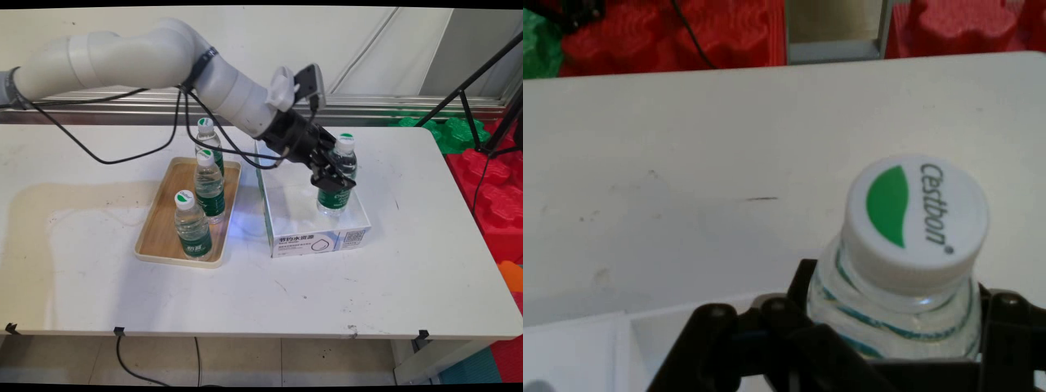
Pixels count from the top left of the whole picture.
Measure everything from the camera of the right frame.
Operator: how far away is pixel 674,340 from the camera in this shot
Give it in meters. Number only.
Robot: 0.313
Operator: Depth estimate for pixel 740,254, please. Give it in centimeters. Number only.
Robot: 39.4
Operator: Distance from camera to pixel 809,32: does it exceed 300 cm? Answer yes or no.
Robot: No
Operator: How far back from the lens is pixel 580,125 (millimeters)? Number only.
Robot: 482
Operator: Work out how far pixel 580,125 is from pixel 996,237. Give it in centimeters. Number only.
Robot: 38.9
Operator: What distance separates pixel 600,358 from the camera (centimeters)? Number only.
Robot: 27.7
